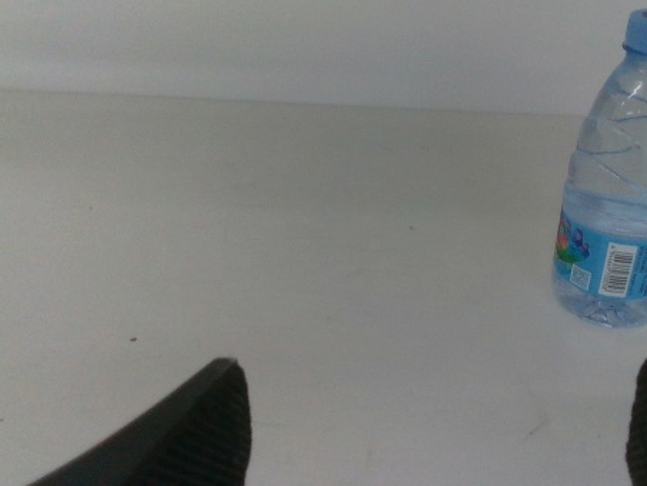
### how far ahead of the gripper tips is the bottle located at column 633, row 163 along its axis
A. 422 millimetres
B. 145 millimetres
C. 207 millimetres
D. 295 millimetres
C.

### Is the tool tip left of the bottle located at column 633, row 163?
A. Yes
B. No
A.

